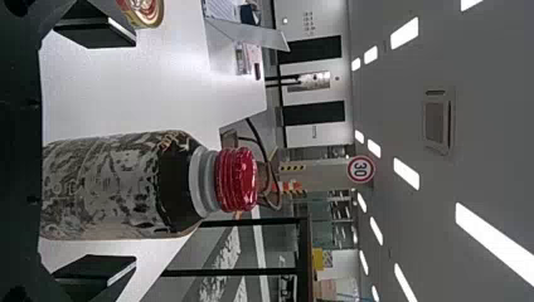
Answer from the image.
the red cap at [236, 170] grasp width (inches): 0.9
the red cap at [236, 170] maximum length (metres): 0.036
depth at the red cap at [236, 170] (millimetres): 155
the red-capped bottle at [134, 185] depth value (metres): 0.142
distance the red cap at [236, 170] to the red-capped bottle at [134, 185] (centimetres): 5.4
